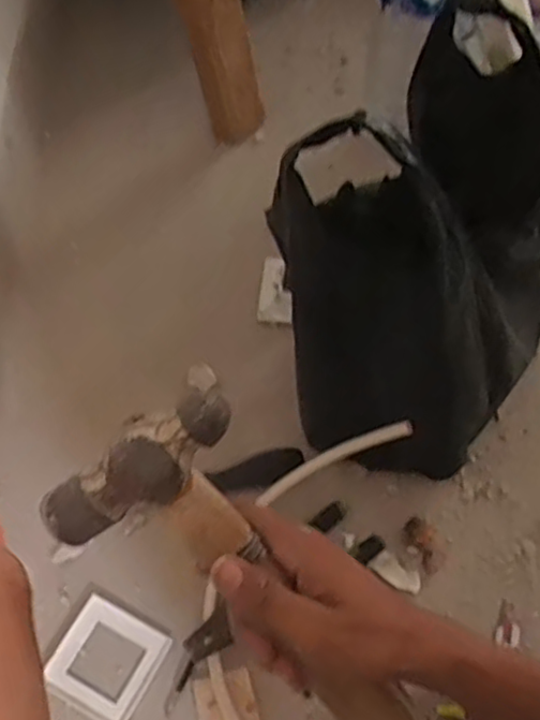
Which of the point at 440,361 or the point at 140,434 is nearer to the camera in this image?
the point at 140,434

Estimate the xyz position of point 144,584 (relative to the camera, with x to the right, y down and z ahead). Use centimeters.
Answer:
(-11.5, 20.4, 65.5)

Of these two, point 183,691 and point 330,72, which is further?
point 330,72

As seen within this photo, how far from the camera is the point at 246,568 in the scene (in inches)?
14.60

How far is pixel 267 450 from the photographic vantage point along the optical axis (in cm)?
73.8

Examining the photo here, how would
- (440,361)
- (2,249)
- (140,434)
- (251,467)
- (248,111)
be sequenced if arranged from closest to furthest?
(140,434) → (440,361) → (251,467) → (2,249) → (248,111)

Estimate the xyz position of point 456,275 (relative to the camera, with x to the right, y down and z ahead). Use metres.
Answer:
(0.127, -0.057, 0.500)

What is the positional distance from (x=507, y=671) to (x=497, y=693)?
1.3 centimetres

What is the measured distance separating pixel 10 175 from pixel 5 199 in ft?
0.094

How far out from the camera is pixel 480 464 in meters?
0.710

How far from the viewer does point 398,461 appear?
0.679 metres

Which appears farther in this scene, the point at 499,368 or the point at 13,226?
the point at 13,226

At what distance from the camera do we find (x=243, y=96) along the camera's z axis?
88.4 cm

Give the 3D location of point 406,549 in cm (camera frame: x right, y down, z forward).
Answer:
(12.7, 17.6, 66.5)

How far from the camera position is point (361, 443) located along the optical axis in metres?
0.628

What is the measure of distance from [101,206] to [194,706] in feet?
1.840

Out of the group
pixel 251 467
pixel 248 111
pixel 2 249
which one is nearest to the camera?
pixel 251 467

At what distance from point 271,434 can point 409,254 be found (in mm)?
312

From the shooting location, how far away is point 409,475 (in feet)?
2.277

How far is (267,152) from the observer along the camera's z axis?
0.932 meters

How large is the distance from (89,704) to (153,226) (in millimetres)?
530

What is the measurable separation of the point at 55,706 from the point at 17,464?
255 mm

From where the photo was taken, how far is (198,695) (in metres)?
0.605
